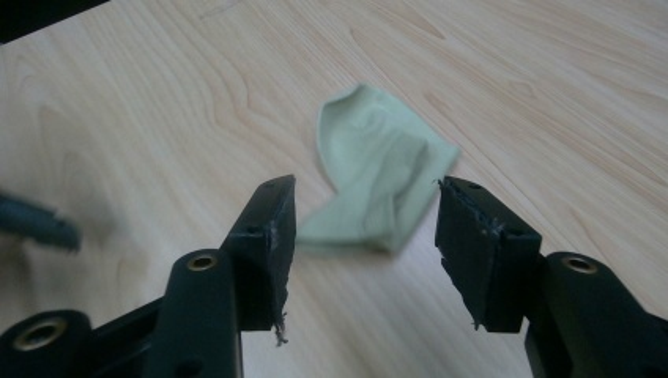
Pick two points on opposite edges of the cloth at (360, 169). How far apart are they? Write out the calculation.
True span: about 7.0 cm
Endpoints: (321, 162), (433, 182)
Apparent span = sqrt((433 - 321)^2 + (182 - 162)^2) = 114 px
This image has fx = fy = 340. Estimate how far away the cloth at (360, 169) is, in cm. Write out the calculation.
Depth = focal length * true span / apparent span = 340 * 7.0 / 114 = 20.9 cm
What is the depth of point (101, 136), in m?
0.240
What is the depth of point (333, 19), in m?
0.291
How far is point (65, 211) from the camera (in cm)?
21.2
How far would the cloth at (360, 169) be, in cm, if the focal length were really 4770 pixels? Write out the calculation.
Depth = focal length * true span / apparent span = 4770 * 7.0 / 114 = 292.9 cm
